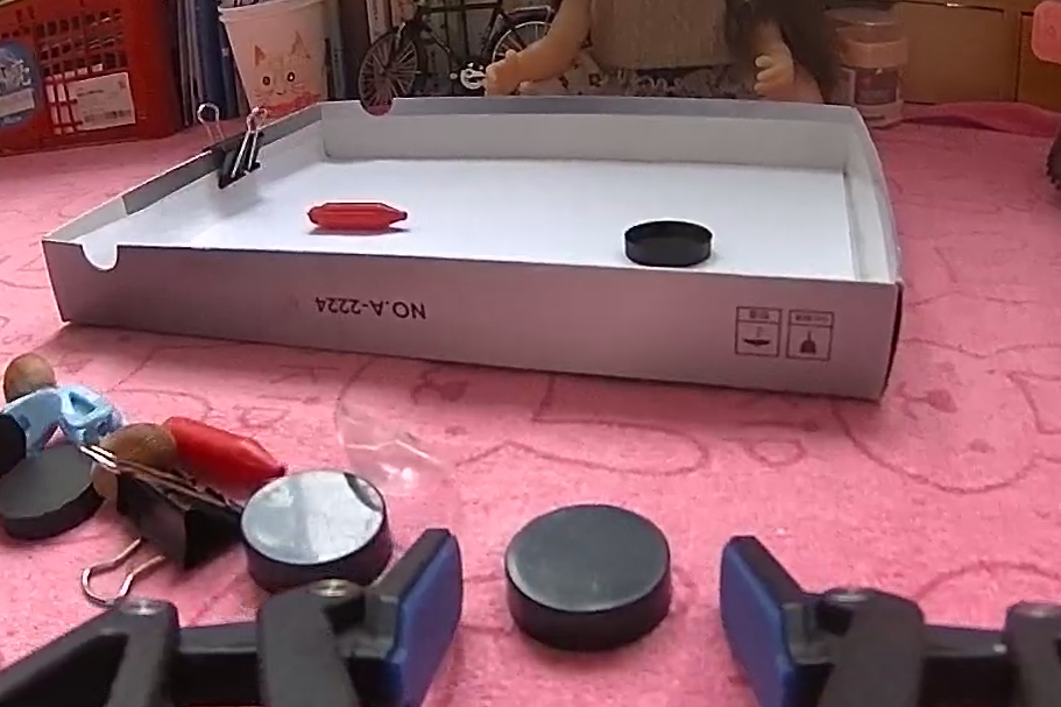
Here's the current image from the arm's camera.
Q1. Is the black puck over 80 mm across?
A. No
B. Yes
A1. A.

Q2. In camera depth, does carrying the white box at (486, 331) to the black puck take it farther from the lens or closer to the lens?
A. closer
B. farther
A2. A.

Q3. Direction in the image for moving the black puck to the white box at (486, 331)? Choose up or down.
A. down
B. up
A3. B.

